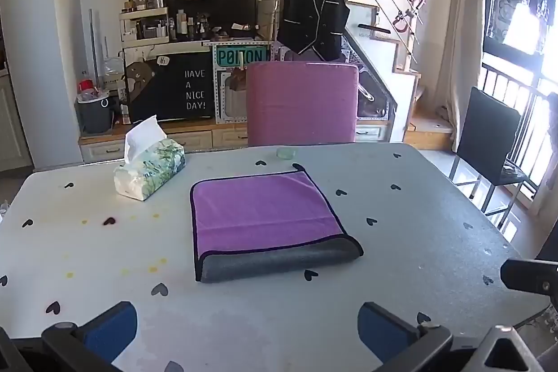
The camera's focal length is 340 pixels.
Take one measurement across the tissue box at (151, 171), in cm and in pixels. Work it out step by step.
Actual span ≈ 9.0 cm
Opposite edges: (139, 153), (160, 186)
Span in pixels = √((160 − 139)² + (186 − 153)²) = 39 px
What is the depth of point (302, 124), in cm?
212.5
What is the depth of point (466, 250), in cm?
61.4
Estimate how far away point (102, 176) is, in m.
0.824
